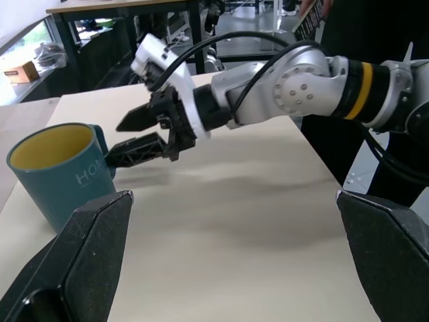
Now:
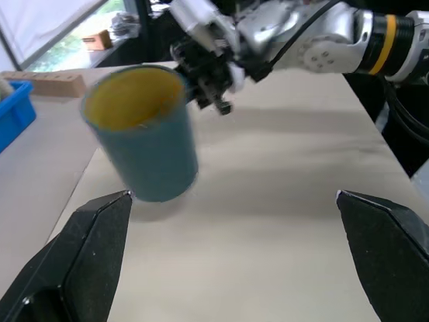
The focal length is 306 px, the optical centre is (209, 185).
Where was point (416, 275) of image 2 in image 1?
on the gripper
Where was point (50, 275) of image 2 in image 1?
on the gripper
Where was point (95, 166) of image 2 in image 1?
[23, 224]
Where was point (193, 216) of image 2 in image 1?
[142, 272]
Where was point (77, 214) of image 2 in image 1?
on the gripper
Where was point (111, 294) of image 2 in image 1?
on the gripper
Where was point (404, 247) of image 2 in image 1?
on the gripper
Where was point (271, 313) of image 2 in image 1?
out of view
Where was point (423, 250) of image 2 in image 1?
on the gripper
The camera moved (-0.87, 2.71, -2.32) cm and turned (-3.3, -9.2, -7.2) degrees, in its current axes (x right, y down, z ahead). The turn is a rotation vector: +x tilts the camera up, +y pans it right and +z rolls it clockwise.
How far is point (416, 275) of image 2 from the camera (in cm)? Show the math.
Same point in image 1: it moves with the camera, so can't triangulate
Estimated depth ~ 6.5 cm
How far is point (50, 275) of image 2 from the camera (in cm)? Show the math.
Same point in image 1: it moves with the camera, so can't triangulate
Estimated depth ~ 6.0 cm
